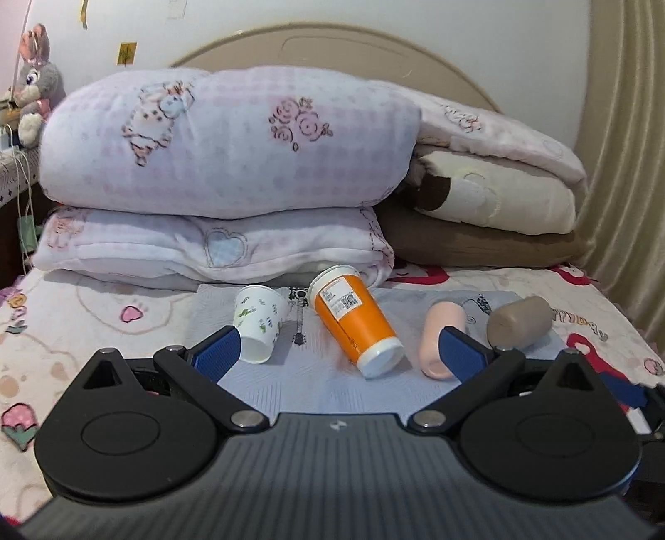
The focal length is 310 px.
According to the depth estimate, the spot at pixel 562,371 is 71 millimetres from the camera.
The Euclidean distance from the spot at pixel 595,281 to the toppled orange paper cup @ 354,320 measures 823 millimetres.
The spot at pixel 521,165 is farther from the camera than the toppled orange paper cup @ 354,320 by 248 millimetres.
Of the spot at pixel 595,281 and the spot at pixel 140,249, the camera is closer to the spot at pixel 140,249.
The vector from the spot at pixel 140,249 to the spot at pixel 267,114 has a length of 270 millimetres.
